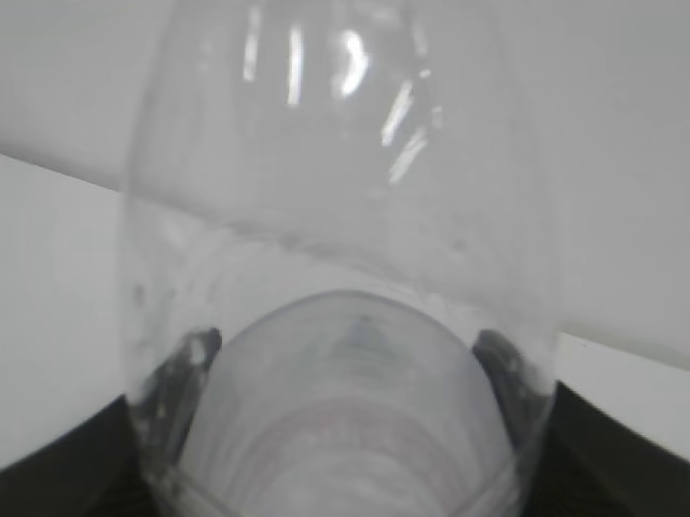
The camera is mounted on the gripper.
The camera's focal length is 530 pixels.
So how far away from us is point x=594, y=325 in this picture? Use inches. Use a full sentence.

The range from the camera to point x=594, y=325 is 17.2 in.

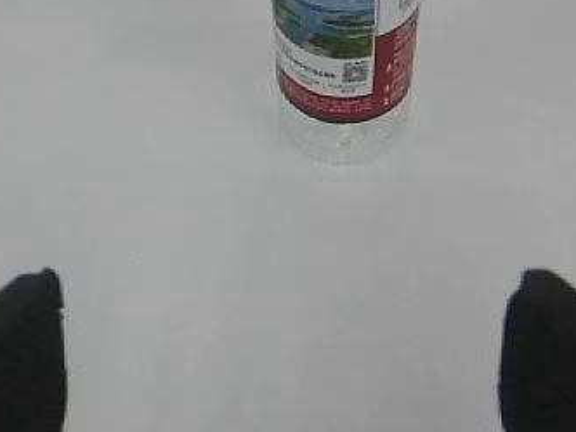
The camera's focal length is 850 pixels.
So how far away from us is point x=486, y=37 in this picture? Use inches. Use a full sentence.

The range from the camera to point x=486, y=37 is 17.3 in.

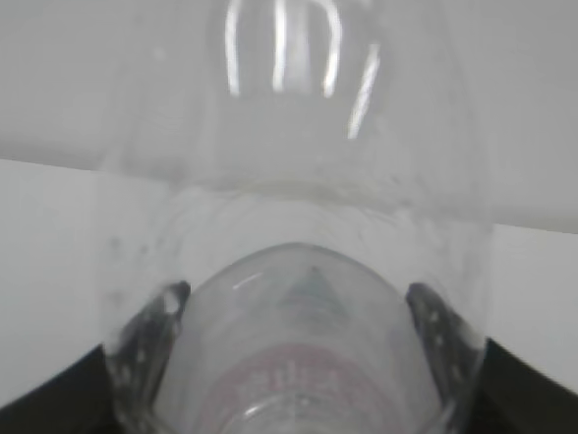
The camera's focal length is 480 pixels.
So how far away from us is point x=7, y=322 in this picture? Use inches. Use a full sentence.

The range from the camera to point x=7, y=322 is 10.4 in.

